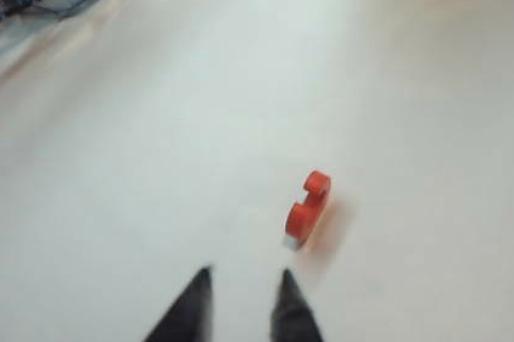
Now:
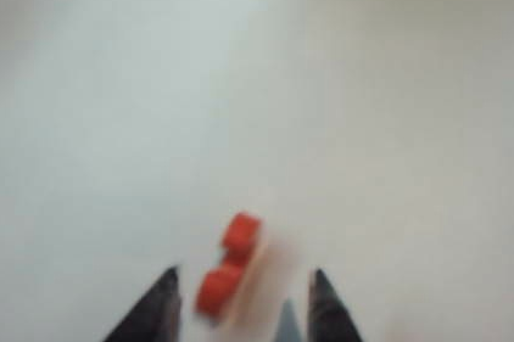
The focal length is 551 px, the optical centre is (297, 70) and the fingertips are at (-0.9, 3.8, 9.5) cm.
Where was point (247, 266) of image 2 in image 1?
[321, 208]
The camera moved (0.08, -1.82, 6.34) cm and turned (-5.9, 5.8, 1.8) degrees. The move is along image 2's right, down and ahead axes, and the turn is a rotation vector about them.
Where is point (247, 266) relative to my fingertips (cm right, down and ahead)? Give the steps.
Match in image 1: (321, 208)
Lens distortion: small
Corrected for the turn = (321, 208) rotated by (5.9, -5.8, -1.8) degrees = (269, 149)
Shift in y = 149 - 266 = -117 px
Pixels from centre = 149 - 70 = 79 px
Depth = (focal length × move down - pixels from centre × move ahead) / shift = (551 × (-1.82) - 79 × 6.34) / (-117) = (-1002.82 - 500.86) / (-117) = -1503.68 / (-117) = 12.9 cm
Right of the camera = (x - centre x) × depth / focal length = (247 - 297) × 12.9 / 551 = -1.2 cm
Down from the camera = (y - centre y) × depth / focal length = (266 - 70) × 12.9 / 551 = 4.6 cm
From the fingertips = (right, down, depth) - fingertips = (-1.2, 4.6, 12.9) - (-0.9, 3.8, 9.5) = (-0.3, 0.8, 3.4) cm
Between the fingers? no
